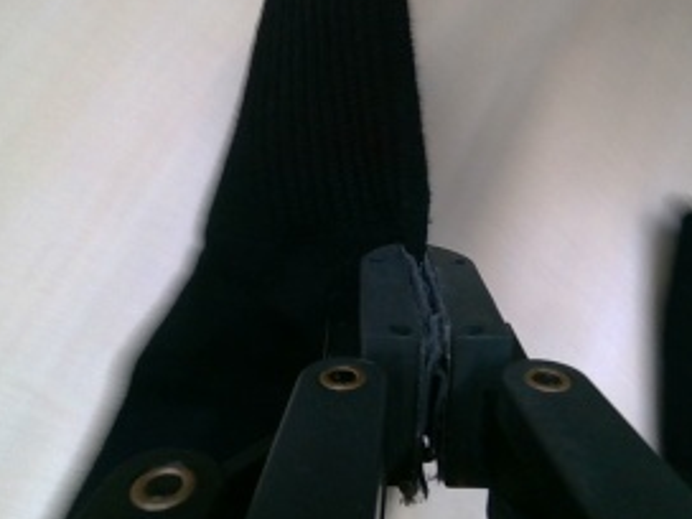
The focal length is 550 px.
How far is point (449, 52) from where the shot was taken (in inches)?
7.73

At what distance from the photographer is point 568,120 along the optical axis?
18.6 cm

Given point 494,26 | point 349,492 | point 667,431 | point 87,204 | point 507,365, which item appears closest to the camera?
point 349,492

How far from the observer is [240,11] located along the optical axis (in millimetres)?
205

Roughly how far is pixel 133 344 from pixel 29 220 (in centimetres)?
5.6

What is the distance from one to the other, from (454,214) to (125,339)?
10.7 cm

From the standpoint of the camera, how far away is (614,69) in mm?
193

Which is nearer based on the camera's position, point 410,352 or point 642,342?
point 410,352

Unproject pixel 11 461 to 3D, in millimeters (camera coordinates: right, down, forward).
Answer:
(-92, 56, 154)

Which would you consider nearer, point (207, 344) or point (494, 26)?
point (207, 344)

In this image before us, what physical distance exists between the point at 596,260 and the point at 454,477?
11.1cm

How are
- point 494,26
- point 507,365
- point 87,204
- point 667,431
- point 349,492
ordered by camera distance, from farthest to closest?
point 494,26, point 87,204, point 667,431, point 507,365, point 349,492

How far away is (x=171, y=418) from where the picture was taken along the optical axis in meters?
0.149

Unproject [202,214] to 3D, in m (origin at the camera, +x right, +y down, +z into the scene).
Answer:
(-0.045, -0.014, 0.177)

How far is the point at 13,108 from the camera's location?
19.3cm

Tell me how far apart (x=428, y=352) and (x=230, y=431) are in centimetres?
7.9

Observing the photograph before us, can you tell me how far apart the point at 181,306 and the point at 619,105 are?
160 mm

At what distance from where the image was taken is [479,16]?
20.1 centimetres

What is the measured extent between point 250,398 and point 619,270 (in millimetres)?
117

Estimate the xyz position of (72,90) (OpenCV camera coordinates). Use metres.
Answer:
(-0.095, -0.059, 0.195)

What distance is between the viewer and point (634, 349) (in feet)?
0.522

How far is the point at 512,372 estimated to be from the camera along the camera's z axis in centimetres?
7.5

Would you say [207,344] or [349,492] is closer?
[349,492]
